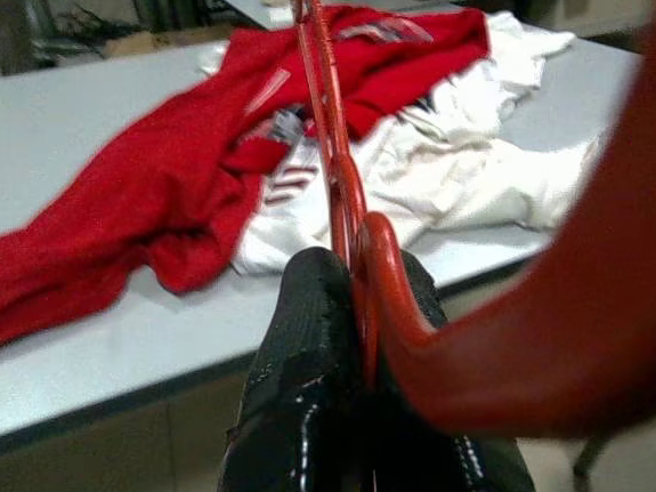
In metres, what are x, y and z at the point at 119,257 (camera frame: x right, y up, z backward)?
(-0.132, -0.007, -0.290)

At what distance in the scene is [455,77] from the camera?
0.465m

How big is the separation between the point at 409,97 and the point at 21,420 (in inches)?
13.93

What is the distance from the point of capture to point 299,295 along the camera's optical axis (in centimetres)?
7.4

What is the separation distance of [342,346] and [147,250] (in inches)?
10.28

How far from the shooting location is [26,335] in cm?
27.3

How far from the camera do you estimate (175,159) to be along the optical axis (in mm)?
327

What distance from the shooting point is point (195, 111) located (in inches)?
15.44

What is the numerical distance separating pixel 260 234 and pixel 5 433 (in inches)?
6.68

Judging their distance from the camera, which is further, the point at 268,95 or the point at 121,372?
the point at 268,95

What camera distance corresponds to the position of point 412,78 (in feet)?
1.390

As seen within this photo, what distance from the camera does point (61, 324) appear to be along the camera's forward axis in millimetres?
278

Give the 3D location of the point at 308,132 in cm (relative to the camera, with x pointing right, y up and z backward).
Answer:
(-1.7, 9.4, -38.2)

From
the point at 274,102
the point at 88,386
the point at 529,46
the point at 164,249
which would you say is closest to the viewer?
the point at 88,386

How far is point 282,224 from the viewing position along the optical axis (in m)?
0.310

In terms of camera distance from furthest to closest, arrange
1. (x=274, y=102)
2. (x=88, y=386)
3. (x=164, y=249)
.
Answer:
(x=274, y=102), (x=164, y=249), (x=88, y=386)

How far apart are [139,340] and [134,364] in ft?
0.053

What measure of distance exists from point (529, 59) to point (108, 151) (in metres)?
0.489

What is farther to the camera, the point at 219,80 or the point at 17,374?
the point at 219,80

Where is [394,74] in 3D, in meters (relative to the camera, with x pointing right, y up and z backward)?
(0.060, 0.157, -0.421)

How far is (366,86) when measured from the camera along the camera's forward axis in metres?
0.400

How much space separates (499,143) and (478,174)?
6.1 centimetres

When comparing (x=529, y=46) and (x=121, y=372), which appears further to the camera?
(x=529, y=46)
